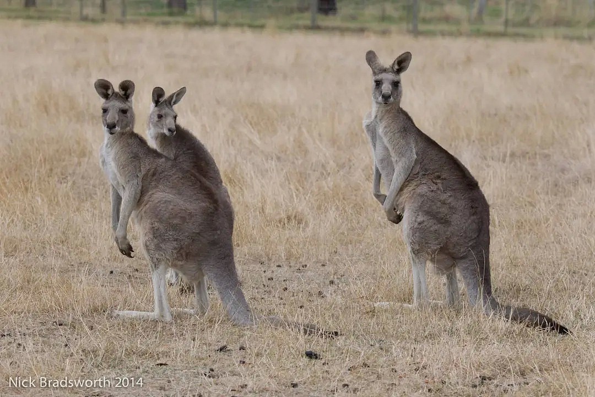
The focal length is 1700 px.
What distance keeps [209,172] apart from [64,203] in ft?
10.9

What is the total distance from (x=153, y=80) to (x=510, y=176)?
362 inches

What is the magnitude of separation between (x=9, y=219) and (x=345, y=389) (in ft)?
18.1

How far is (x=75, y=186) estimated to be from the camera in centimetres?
1511

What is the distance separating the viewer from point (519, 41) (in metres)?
41.5

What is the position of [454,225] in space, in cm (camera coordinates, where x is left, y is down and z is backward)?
(-89, 15, -963)

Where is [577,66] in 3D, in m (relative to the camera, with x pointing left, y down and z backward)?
(-4.76, -2.24, -28.94)

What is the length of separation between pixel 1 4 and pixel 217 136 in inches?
1774

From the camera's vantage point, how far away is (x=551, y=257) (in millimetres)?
12078

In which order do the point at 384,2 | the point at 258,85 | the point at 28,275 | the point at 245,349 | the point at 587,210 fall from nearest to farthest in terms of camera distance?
the point at 245,349 < the point at 28,275 < the point at 587,210 < the point at 258,85 < the point at 384,2

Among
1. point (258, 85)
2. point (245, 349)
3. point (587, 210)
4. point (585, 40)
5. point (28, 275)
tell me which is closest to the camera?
point (245, 349)

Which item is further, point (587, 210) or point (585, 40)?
point (585, 40)

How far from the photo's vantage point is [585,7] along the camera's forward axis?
6141 cm

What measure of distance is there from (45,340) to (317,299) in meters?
2.26

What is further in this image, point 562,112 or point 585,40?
point 585,40

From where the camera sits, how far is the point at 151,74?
25.2m

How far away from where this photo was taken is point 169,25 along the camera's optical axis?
47062mm

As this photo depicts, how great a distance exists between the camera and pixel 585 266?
11859 mm

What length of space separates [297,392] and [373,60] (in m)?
3.60

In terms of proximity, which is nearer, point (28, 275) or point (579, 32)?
point (28, 275)

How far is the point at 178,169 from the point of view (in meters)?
9.74

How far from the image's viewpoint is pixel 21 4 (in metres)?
61.6

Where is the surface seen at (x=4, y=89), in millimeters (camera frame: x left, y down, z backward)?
(3640, -1350, -21109)
